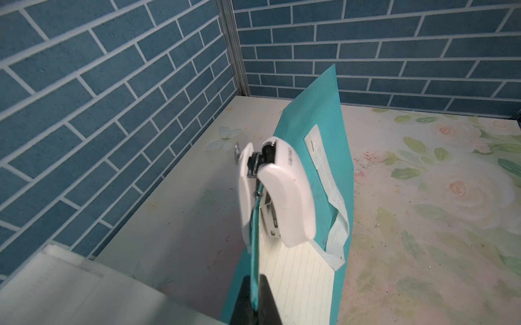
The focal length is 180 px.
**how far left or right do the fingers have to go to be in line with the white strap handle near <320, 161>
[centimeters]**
From here, 7.2 centimeters right.

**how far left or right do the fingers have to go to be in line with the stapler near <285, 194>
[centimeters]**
From here, 1.6 centimeters right.

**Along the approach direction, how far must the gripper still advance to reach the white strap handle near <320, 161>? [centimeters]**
12.1 centimeters or so.

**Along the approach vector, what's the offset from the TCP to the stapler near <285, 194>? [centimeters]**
Around 1.9 centimeters forward.

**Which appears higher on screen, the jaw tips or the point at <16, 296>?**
In the photo, the jaw tips appear higher than the point at <16, 296>.

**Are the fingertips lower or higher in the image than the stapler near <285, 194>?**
The fingertips are lower in the image.

